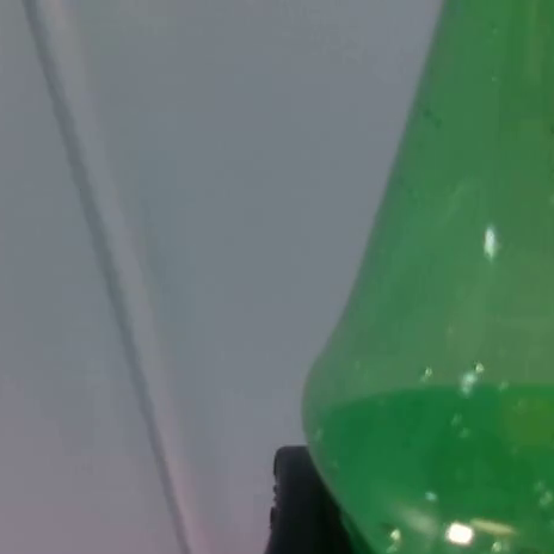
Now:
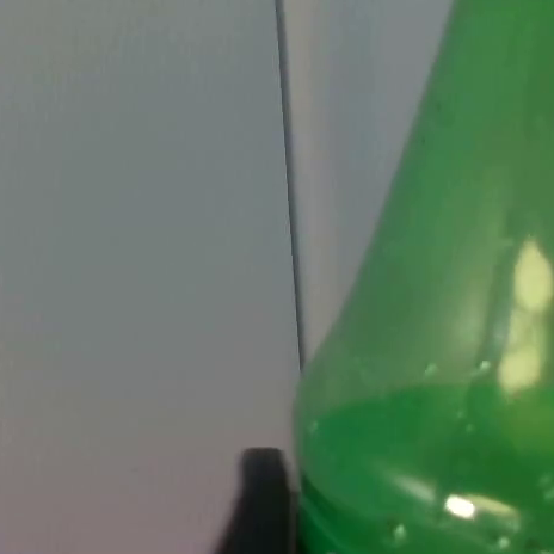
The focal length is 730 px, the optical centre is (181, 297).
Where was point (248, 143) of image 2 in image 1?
[161, 546]
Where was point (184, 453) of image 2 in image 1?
out of view
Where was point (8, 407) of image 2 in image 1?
out of view
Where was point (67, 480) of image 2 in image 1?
out of view
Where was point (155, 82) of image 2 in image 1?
[111, 537]
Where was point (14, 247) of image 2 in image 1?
out of view
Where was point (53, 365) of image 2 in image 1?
out of view
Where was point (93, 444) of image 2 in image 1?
out of view
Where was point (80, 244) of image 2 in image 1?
out of view
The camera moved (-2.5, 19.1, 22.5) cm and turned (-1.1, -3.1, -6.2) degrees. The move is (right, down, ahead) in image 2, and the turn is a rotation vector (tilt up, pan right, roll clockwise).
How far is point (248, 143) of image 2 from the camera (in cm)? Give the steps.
In image 1: (161, 546)
Lens distortion: small
Without the rotation = (161, 546) rotated by (1.1, 3.1, 6.2) degrees = (175, 529)
Disparity in y = 529 - 143 = 386 px
Pixels from centre = 529 - 297 = 232 px
Depth = (focal length * move down - pixels from centre * move ahead) / disparity = (730 * 19.1 - 232 * 22.5) / 386 = (13943 - 5220) / 386 = 8723 / 386 = 22.6 cm
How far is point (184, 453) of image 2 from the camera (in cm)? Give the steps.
In image 1: out of view, so can't triangulate
Estimated depth ≈ 25.0 cm
